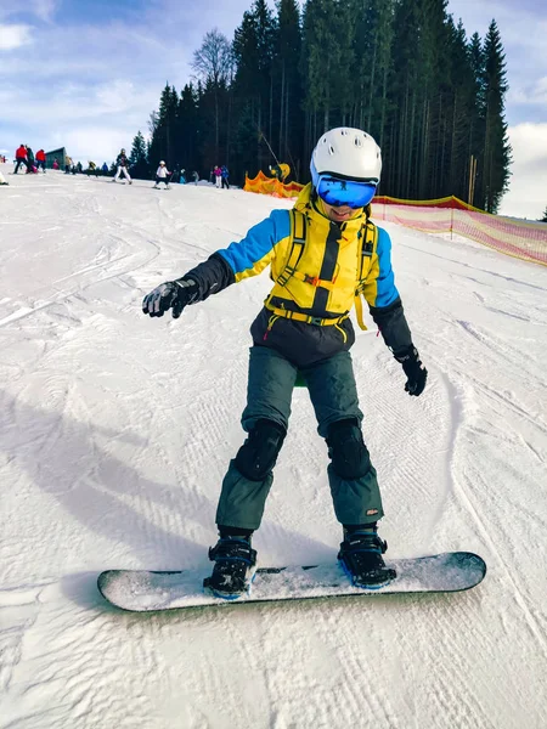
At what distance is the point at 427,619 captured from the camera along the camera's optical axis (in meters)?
2.04

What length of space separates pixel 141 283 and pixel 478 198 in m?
44.5

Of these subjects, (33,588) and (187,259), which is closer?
(33,588)

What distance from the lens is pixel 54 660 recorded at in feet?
5.61

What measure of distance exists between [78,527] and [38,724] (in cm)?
99

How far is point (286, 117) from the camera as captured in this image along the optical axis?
44.8 meters

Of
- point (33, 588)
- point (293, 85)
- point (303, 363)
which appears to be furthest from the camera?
point (293, 85)

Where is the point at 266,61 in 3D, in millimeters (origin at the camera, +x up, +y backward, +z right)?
(26525, -47094, -585)

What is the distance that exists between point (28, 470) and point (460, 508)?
2245 millimetres

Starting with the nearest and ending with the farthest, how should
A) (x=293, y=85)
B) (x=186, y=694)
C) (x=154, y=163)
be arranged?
1. (x=186, y=694)
2. (x=293, y=85)
3. (x=154, y=163)

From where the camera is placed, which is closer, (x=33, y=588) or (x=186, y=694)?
(x=186, y=694)

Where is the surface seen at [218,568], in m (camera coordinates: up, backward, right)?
(-0.77, -2.03, -0.21)

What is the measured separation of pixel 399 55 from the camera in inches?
1597

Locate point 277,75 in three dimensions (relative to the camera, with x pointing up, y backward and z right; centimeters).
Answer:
(2436, -4544, 36)

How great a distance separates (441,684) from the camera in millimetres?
1764

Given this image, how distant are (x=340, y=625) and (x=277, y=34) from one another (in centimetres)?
5320

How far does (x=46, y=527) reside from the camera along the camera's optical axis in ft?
7.89

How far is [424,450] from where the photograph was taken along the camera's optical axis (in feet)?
10.9

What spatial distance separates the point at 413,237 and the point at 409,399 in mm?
10815

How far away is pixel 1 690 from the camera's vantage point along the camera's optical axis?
1596 mm

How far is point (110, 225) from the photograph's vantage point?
1095cm

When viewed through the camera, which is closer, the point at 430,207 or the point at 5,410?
the point at 5,410

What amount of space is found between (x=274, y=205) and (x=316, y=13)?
3043 cm
